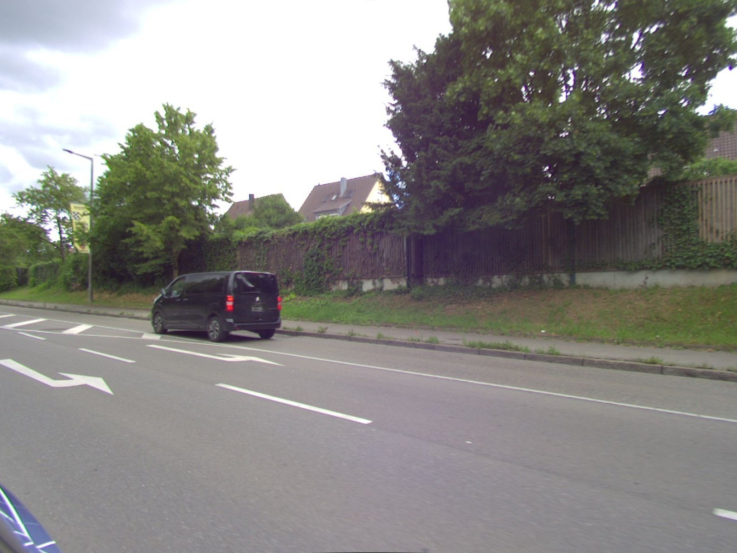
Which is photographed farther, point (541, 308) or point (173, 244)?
point (173, 244)

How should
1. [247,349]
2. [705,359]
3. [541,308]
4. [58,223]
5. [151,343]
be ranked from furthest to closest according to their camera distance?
[58,223]
[541,308]
[151,343]
[247,349]
[705,359]

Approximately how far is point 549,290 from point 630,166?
4.48 meters

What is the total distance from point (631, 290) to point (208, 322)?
12336mm

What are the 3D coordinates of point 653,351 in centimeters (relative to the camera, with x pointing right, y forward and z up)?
(606, 971, -155)

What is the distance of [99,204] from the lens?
105 ft

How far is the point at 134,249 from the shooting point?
1239 inches

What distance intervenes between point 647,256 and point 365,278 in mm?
10389

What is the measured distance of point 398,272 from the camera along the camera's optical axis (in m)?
18.4

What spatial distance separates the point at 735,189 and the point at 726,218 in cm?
75

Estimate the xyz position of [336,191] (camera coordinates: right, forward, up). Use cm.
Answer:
(-387, 5588, 1000)

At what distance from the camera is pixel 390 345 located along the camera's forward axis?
1205 centimetres

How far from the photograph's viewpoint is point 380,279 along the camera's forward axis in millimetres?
18966

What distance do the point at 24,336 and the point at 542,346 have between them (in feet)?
48.6

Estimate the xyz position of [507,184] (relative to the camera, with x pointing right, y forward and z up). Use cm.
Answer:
(416, 1366, 267)

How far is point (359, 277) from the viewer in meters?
19.7

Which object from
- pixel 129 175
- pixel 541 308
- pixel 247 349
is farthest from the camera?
pixel 129 175

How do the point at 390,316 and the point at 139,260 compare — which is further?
the point at 139,260

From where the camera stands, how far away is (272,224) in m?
28.7

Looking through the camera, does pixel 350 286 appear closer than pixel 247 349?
No

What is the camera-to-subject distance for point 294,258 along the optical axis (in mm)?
22830

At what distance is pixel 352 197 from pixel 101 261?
86.3 ft

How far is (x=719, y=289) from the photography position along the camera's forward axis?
39.6 ft
